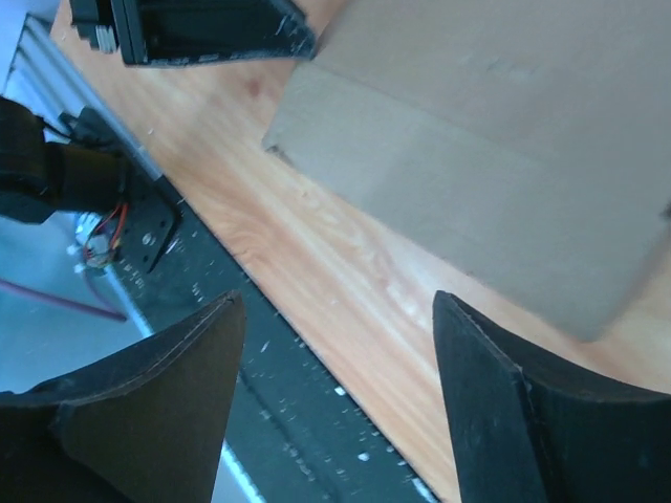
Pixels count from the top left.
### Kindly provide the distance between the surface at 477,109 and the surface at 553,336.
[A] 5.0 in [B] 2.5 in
[A] 5.0 in

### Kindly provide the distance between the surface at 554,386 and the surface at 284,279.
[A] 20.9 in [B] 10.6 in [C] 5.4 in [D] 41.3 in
[B] 10.6 in

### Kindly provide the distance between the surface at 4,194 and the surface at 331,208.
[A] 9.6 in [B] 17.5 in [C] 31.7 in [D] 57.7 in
[A] 9.6 in

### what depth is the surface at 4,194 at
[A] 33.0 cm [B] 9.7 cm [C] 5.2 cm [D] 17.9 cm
[A] 33.0 cm

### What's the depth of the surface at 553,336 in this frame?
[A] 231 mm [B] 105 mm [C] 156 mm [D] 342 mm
[A] 231 mm

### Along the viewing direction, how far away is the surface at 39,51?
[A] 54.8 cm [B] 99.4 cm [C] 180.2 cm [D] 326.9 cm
[A] 54.8 cm

